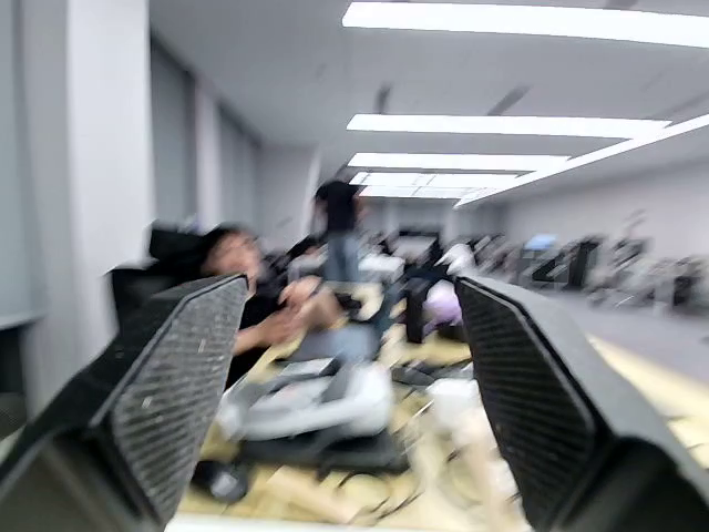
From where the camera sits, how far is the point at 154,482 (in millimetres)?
59

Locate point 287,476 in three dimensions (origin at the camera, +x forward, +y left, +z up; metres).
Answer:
(0.507, 0.097, -0.304)

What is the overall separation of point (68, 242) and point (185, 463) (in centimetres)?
144.6

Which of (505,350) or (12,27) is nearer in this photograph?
(505,350)

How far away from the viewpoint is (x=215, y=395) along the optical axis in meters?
0.08

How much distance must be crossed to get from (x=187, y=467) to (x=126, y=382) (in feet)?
0.09

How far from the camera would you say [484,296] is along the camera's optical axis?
80 mm

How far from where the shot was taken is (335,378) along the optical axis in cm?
57.8

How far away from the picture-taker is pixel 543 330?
0.06 m

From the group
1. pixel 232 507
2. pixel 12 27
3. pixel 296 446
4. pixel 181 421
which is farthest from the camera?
pixel 12 27

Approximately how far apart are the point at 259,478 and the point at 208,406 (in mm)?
524

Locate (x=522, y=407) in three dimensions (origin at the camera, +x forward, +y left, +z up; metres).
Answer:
(0.066, -0.034, -0.026)

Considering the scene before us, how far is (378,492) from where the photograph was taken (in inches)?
19.32

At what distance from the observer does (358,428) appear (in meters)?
0.54

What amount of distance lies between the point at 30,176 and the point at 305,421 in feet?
4.25

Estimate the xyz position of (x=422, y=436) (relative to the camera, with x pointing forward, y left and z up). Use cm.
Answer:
(63.0, -13.2, -30.3)

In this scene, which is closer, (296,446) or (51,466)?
(51,466)

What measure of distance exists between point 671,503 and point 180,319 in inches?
3.15

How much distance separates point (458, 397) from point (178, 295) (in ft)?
1.95

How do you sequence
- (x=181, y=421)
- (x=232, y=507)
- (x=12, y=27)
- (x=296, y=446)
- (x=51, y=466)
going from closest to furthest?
(x=51, y=466) < (x=181, y=421) < (x=232, y=507) < (x=296, y=446) < (x=12, y=27)

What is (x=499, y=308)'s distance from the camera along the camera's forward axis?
74mm

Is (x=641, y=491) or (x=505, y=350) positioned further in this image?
(x=505, y=350)

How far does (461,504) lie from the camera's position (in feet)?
1.55
